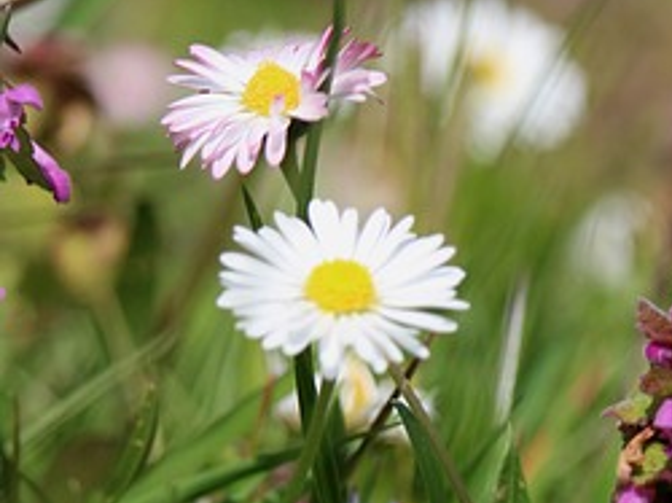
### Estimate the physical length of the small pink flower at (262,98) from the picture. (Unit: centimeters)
2.1 centimetres

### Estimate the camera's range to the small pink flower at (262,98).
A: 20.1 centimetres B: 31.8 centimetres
B

